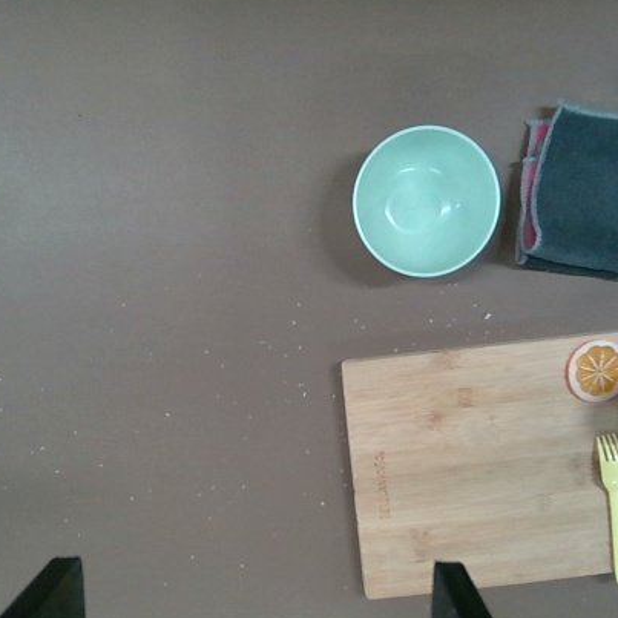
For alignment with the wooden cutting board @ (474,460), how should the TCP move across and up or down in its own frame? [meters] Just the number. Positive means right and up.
[0.176, -0.081]
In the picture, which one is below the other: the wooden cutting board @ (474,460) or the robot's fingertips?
the robot's fingertips
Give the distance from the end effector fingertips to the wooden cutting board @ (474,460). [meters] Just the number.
0.431
